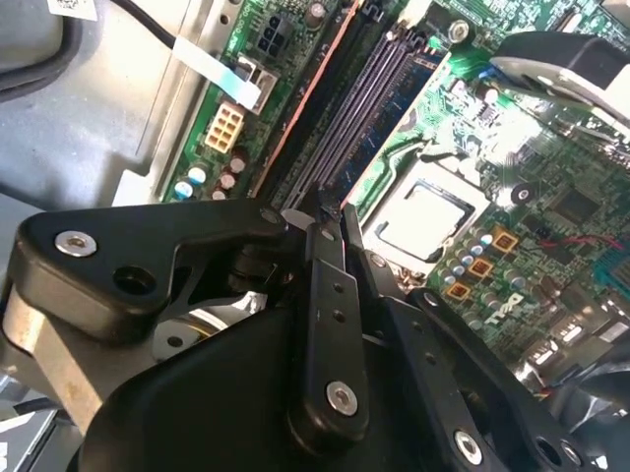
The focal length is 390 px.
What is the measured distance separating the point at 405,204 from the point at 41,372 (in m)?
0.16

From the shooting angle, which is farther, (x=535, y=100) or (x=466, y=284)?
(x=466, y=284)

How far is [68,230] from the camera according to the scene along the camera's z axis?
7.2cm

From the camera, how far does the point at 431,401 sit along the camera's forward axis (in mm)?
70

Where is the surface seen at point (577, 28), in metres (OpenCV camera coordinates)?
(0.107, -0.084, 0.157)

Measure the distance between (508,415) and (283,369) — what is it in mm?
50

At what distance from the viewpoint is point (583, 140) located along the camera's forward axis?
0.15m

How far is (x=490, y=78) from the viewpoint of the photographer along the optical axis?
0.15 m

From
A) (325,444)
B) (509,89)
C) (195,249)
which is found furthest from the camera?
(509,89)

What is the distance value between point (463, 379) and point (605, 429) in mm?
127

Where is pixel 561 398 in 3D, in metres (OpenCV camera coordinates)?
(0.124, 0.082, 0.192)

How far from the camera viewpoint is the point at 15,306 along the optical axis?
6.9 cm

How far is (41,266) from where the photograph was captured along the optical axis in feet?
0.21

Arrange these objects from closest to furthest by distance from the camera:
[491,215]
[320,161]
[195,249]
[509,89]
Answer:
1. [195,249]
2. [509,89]
3. [320,161]
4. [491,215]

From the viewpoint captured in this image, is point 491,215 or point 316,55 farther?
point 491,215

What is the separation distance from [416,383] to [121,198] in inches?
6.84

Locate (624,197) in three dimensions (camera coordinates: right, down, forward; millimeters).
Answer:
(159, -20, 197)

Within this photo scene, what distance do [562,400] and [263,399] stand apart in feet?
0.63

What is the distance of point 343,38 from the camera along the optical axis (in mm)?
150

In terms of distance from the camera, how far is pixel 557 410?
0.627ft

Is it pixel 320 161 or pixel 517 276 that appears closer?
pixel 320 161

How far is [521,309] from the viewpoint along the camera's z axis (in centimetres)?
23.2

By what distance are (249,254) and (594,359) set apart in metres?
0.18
